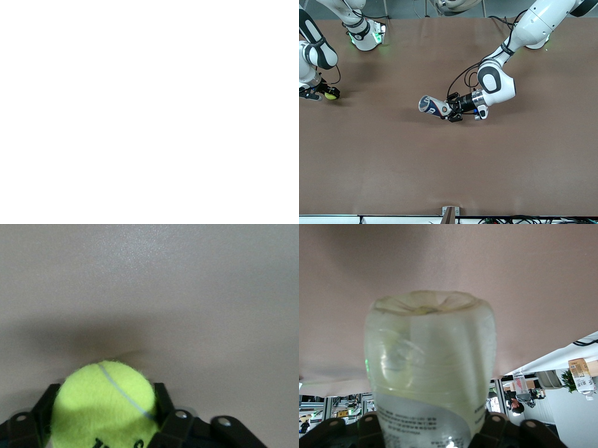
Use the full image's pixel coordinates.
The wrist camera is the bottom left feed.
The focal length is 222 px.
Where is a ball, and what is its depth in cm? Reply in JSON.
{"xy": [104, 405], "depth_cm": 11.8}
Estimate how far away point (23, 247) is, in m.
0.152
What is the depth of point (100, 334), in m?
0.161
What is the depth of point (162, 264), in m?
0.156
